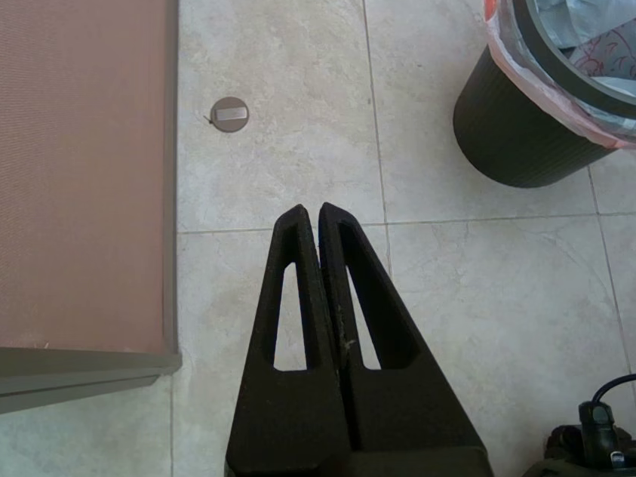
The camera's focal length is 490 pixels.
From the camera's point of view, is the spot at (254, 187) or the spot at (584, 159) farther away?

spot at (254, 187)

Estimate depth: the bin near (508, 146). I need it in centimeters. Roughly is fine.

64

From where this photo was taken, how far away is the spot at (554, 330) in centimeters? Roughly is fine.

69

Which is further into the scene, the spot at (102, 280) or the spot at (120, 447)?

spot at (120, 447)

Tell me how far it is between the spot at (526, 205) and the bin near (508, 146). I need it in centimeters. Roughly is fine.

12

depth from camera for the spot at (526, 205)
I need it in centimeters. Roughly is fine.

73

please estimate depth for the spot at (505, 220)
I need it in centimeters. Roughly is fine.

72

